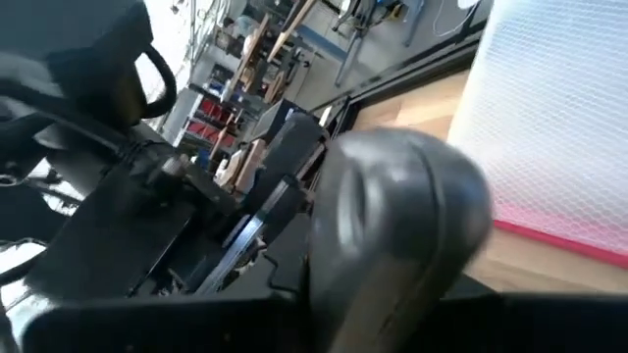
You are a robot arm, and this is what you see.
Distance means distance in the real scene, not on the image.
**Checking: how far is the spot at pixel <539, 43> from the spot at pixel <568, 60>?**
1.1 inches.

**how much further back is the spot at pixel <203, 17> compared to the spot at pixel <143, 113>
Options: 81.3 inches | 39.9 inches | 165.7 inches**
165.7 inches

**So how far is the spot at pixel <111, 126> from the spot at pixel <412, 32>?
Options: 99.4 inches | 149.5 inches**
99.4 inches

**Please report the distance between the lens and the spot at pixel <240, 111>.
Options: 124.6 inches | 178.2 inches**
178.2 inches

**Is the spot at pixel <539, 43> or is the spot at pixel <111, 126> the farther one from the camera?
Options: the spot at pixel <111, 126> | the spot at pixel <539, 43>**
the spot at pixel <539, 43>

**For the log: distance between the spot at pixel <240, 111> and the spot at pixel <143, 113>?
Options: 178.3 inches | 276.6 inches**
178.3 inches

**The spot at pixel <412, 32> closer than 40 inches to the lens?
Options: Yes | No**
No

